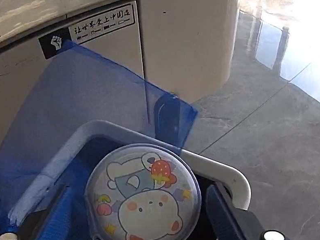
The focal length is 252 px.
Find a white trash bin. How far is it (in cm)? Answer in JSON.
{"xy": [239, 186], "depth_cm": 22.3}
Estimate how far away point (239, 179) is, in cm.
22.7
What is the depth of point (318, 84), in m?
0.74
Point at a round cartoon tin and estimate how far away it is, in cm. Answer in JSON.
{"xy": [144, 200], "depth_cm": 10.9}
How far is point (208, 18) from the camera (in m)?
0.35
